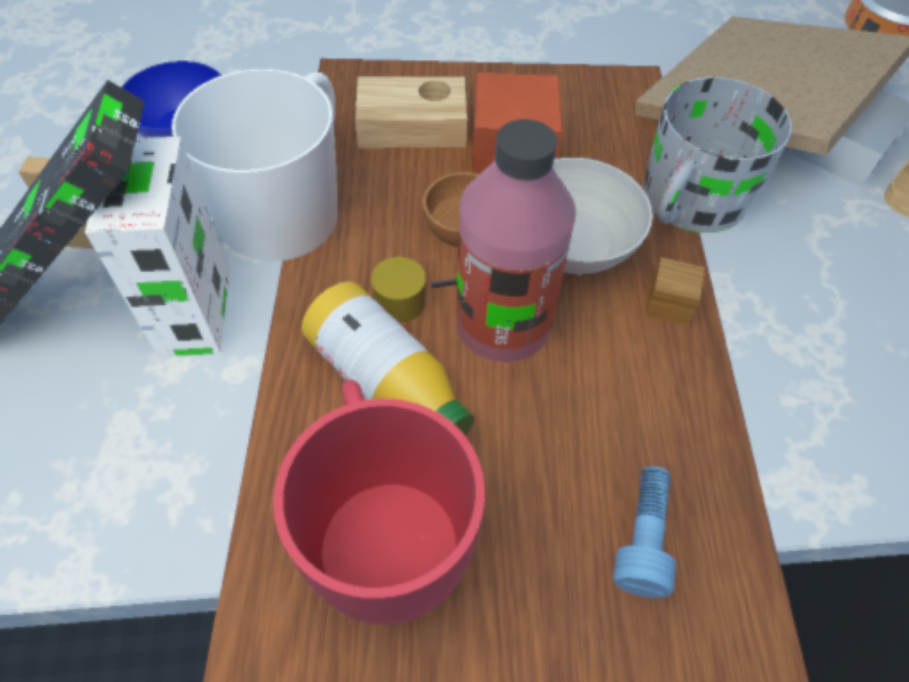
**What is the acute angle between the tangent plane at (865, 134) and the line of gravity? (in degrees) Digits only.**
89

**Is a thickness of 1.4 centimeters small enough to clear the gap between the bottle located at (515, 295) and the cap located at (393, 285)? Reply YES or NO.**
YES

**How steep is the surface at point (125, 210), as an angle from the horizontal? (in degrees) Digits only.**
0

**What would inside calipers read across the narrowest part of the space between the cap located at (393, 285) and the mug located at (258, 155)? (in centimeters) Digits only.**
5.7

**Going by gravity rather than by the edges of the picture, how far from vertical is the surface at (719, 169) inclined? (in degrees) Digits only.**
1

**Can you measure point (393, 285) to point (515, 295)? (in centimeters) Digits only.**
9.5

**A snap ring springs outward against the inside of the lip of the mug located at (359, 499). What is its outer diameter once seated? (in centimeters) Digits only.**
8.6

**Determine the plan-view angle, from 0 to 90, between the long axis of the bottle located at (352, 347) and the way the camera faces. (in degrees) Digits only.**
44

